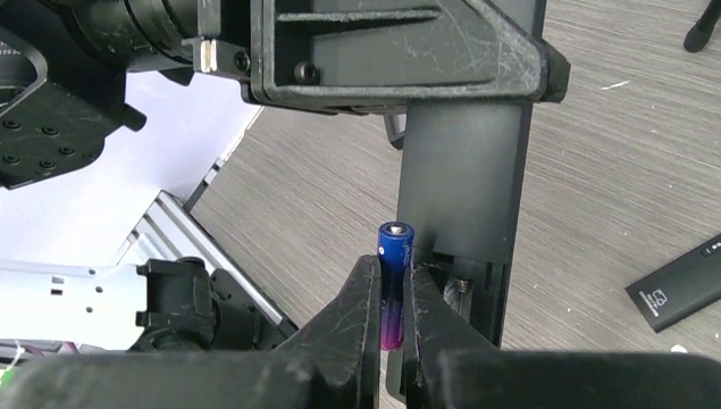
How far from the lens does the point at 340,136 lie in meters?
0.611

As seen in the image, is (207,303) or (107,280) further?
(207,303)

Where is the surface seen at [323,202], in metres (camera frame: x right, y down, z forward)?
(-0.042, -0.002, 0.584)

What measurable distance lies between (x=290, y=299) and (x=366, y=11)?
45.1 cm

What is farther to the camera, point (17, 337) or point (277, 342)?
point (277, 342)

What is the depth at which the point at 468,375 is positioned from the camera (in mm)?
33

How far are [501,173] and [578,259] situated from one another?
0.303 meters

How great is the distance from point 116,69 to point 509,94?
7.47 inches

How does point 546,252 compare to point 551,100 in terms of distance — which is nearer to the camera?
point 551,100

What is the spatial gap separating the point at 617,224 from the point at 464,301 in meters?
0.306

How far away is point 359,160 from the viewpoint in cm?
57.8

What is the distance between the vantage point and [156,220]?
752mm

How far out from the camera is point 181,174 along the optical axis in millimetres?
785

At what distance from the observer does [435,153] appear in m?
0.147

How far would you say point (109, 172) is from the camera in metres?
0.713

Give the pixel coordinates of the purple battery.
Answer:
(395,248)

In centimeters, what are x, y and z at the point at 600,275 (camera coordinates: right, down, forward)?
(19.6, 5.8, 38.3)

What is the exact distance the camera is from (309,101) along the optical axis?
0.511 feet

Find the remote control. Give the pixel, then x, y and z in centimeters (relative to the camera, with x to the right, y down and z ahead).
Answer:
[466,159], at (3.1, -1.3, 14.1)
